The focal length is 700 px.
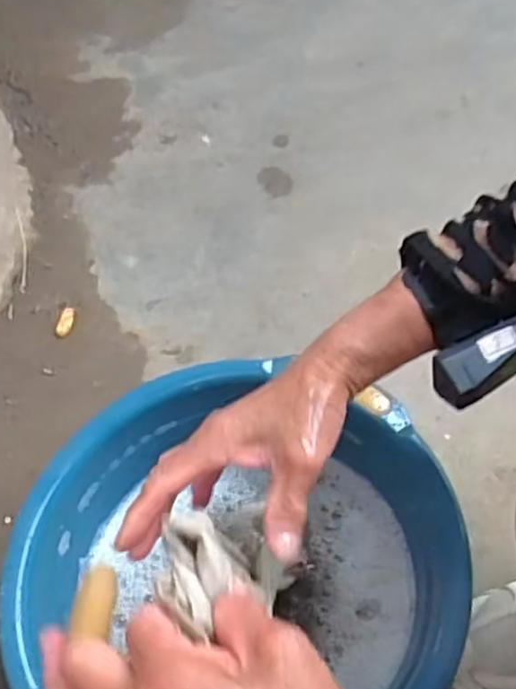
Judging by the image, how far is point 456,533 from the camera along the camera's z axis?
0.517 m

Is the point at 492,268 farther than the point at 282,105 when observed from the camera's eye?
No

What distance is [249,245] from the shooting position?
0.830m

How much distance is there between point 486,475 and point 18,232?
1.958 ft

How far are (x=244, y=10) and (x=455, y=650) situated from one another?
93.9 cm

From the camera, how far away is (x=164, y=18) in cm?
111.0

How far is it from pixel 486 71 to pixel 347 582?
2.435ft

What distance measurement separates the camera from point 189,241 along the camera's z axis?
0.843 metres

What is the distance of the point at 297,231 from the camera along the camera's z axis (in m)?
0.845

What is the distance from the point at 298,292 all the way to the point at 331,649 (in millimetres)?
390

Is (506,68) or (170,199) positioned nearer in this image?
(170,199)

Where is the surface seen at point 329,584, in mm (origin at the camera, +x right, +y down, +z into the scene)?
(60, 200, 564)

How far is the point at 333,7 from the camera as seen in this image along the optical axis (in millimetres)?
1071

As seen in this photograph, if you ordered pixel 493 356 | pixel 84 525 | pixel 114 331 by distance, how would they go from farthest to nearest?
pixel 114 331, pixel 84 525, pixel 493 356

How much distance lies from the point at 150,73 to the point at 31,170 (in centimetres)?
22.9

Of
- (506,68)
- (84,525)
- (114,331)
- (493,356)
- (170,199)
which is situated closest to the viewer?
(493,356)

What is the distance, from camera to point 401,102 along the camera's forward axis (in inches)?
37.35

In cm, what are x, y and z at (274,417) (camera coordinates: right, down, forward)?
(1.0, 4.2, 39.6)

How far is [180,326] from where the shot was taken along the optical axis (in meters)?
0.785

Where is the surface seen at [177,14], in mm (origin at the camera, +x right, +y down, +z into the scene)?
(-115, -484, 1113)

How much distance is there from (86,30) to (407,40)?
464mm

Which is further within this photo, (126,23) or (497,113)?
(126,23)

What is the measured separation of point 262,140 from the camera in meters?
0.936
